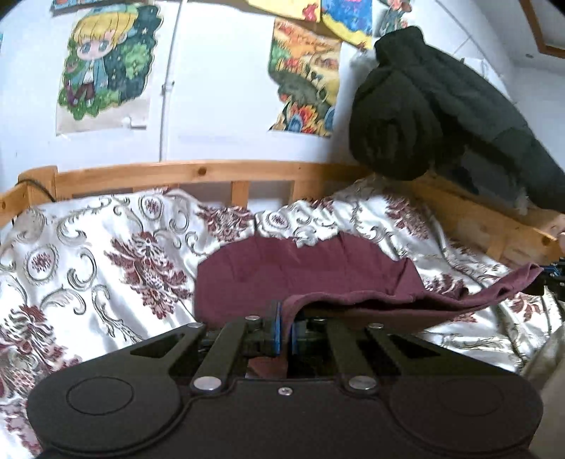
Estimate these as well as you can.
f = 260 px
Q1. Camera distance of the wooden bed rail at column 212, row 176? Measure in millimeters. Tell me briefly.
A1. About 625 mm.

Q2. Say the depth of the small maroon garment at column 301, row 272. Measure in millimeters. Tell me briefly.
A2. Depth: 492 mm.

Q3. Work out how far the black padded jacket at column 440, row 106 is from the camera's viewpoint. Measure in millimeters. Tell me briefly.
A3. The black padded jacket at column 440, row 106 sits about 503 mm away.

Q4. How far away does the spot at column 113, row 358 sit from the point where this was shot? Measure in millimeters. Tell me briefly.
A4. 62 mm from the camera.

